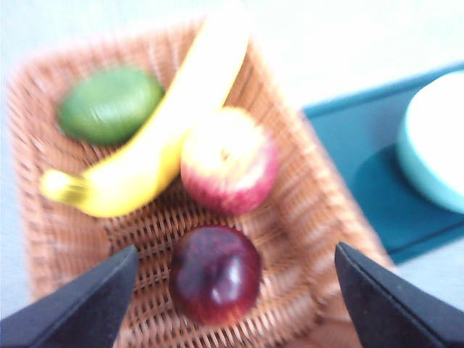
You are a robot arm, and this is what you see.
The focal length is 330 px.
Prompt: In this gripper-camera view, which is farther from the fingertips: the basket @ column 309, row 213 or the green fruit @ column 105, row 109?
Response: green fruit

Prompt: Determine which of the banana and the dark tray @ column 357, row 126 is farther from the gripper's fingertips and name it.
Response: dark tray

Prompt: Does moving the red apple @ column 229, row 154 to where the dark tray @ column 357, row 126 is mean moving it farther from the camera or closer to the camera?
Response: farther

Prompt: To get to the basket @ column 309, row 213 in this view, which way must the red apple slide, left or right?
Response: right

